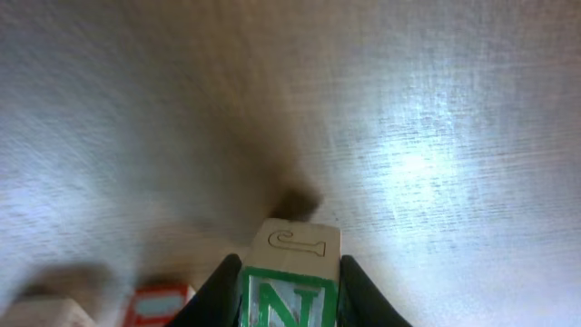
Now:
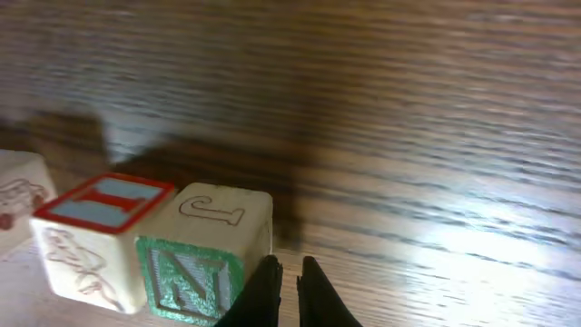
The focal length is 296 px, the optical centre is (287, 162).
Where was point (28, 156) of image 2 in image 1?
[67, 302]
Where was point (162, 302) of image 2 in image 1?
moved
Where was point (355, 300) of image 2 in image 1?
hidden
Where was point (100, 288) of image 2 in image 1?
out of view
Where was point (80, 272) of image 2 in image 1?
out of view
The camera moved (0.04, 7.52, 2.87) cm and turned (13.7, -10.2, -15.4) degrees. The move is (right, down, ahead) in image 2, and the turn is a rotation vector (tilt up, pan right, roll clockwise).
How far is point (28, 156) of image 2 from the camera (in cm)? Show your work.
In image 1: (67, 302)
Lens distortion: small
Corrected for the turn = (67, 302) rotated by (-13.7, 10.2, 15.4) degrees = (83, 315)
Parallax in y = 315 − 156 = 159 px
Pixels from centre = 315 − 162 = 153 px
Depth = (focal length × move down − pixels from centre × move ahead) / parallax = (296 × 7.52 − 153 × 2.87) / 159 = (2225.92 − 439.11) / 159 = 1786.81 / 159 = 11.2 cm
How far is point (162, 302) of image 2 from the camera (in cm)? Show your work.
In image 1: it moved, so can't triangulate
Depth ≈ 8.6 cm
